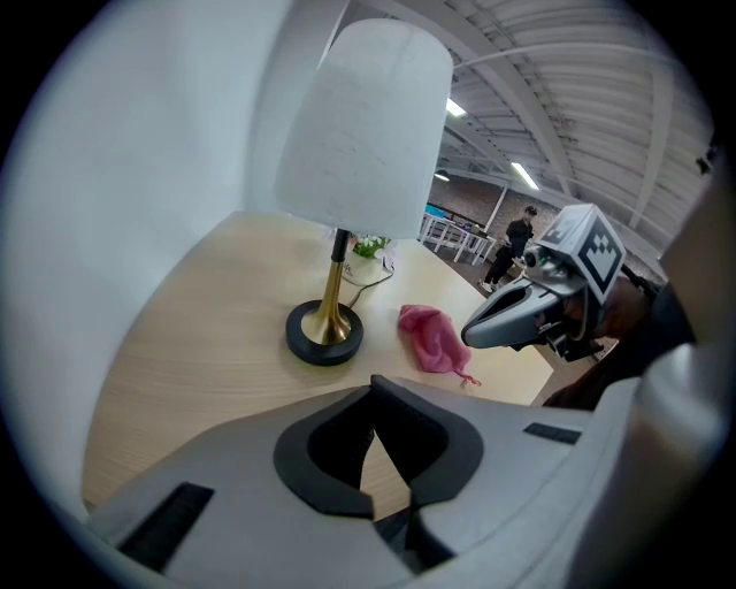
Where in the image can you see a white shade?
(366, 128)

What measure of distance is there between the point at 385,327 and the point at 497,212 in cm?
619.9

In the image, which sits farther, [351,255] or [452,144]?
[452,144]

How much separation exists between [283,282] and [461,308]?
51.4cm

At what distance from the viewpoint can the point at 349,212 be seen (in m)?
0.120

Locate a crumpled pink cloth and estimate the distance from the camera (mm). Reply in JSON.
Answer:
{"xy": [434, 339], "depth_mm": 298}

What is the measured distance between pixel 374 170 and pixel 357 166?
0.013m

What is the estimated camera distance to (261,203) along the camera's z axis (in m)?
0.949

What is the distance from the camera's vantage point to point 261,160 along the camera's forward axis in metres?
0.792

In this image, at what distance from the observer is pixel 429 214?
3390 mm

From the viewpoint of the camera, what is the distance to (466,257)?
13.987 ft

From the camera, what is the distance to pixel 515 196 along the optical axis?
3.809 metres

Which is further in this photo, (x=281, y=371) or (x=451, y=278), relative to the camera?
(x=451, y=278)

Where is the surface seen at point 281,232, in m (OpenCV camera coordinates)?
(-0.335, -0.225, 0.598)

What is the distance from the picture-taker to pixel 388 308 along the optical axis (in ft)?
1.326

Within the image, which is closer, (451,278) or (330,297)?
(330,297)

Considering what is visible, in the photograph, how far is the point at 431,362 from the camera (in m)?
0.284

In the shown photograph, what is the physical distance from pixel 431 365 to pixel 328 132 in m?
0.338

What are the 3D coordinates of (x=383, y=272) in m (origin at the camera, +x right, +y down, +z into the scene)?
(0.046, -0.065, 0.556)
